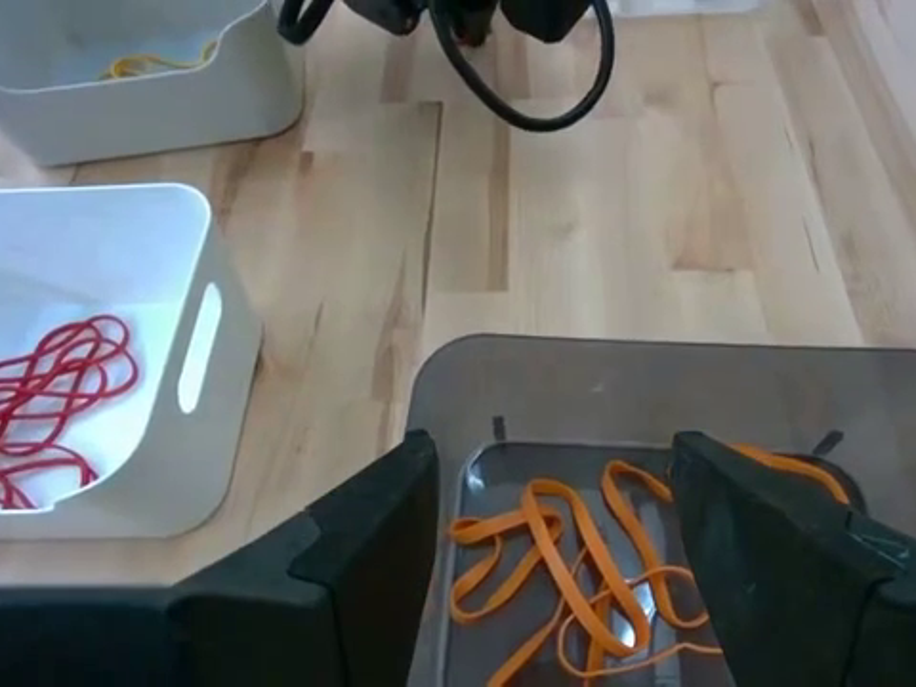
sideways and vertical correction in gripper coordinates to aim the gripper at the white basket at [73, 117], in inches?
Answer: 10.3 left, 2.4 up
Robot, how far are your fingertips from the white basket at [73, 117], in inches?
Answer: 15.4
